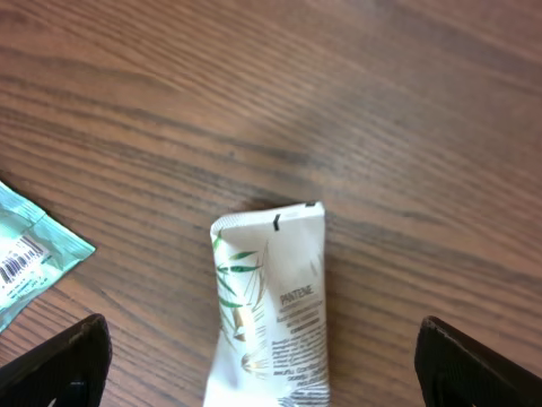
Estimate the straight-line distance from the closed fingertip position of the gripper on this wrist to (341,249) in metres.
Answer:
0.118

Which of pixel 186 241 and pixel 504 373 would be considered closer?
pixel 504 373

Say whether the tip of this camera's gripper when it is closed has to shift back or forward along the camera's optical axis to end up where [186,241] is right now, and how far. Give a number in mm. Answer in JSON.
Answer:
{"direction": "forward", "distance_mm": 111}

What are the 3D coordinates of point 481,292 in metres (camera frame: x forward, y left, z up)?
(0.204, -0.116, -0.049)

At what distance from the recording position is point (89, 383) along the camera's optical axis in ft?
0.274

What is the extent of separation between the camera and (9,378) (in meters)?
0.061

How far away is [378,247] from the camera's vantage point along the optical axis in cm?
20.4

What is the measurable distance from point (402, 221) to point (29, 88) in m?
0.223

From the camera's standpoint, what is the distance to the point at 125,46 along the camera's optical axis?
20.2 cm

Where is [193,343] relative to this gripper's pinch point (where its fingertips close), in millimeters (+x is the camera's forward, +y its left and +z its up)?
(114, 42, -46)

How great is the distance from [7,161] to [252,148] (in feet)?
0.469

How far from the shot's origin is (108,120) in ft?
0.669

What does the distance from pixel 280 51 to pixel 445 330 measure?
0.542ft

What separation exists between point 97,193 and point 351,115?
0.490ft

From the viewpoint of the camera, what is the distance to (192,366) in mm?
210

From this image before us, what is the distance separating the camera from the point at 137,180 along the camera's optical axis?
0.205m

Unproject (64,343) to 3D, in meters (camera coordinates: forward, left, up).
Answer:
(0.075, 0.043, -0.029)

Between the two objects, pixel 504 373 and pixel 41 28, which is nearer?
pixel 504 373

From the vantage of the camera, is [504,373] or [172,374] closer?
[504,373]

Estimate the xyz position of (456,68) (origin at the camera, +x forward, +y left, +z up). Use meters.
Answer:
(0.198, -0.100, 0.073)

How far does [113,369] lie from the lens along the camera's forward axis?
0.692ft

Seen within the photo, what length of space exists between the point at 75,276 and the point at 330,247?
148mm

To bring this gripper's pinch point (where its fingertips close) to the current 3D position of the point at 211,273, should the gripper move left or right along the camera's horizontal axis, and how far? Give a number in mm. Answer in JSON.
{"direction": "left", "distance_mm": 31}

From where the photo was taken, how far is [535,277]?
0.203 metres

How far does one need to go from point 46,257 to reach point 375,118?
19.2 cm
